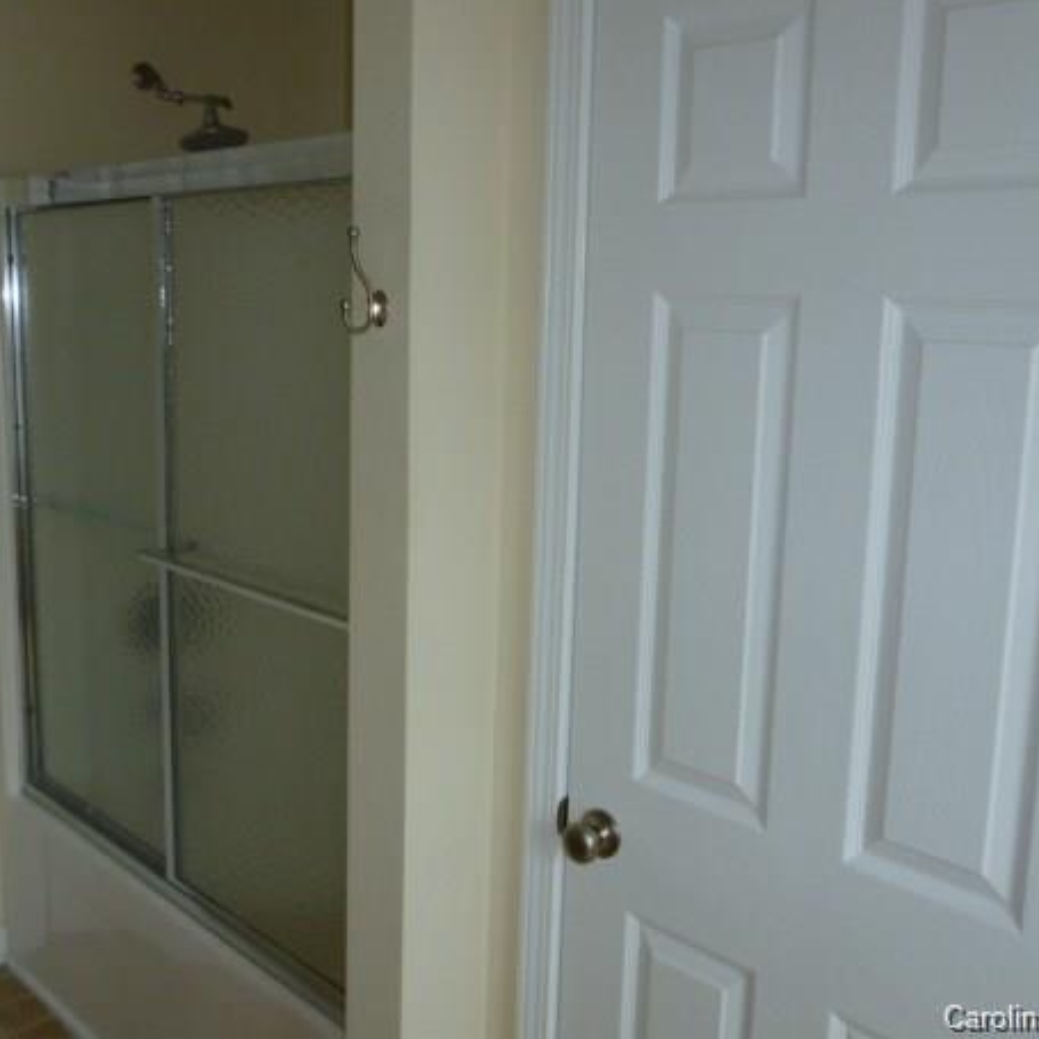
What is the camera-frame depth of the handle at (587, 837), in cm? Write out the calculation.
Edges: (561, 837), (621, 837)
True size across the line of sight ≈ 7.9 cm
Size in pixels = 621 - 561 = 60 px
Focal length ≈ 1180 px
Distance from the camera = focal length × true size / size in pixels = 1180 × 7.9 / 60 = 155.4 cm
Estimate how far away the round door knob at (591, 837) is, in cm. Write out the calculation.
Edges: (561, 837), (621, 837)
True size across the line of sight ≈ 7.9 cm
Size in pixels = 621 - 561 = 60 px
Distance from the camera = focal length × true size / size in pixels = 1180 × 7.9 / 60 = 155.4 cm
